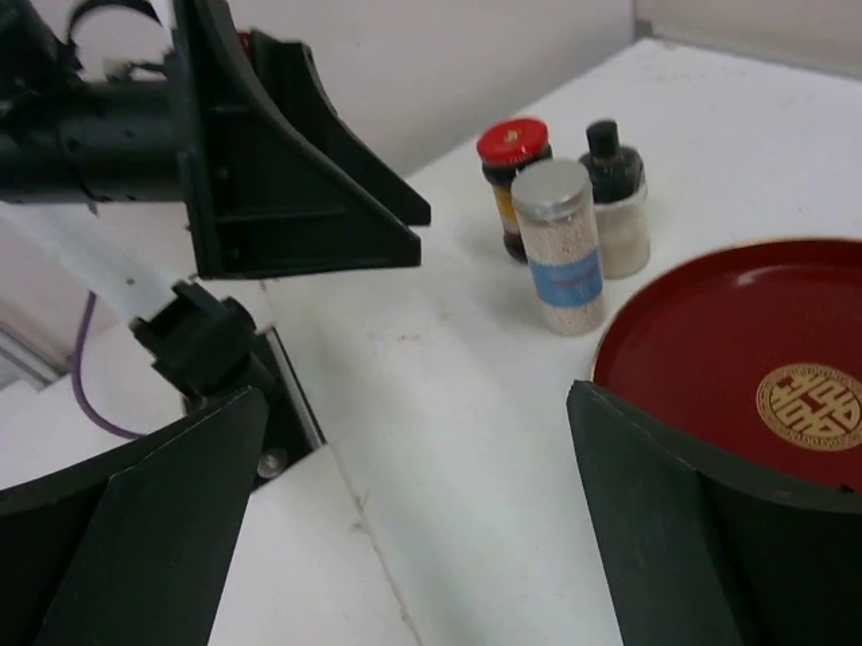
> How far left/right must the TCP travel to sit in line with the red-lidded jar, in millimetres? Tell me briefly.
Roughly 79 mm right.
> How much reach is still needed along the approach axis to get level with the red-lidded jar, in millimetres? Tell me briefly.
Around 345 mm forward.
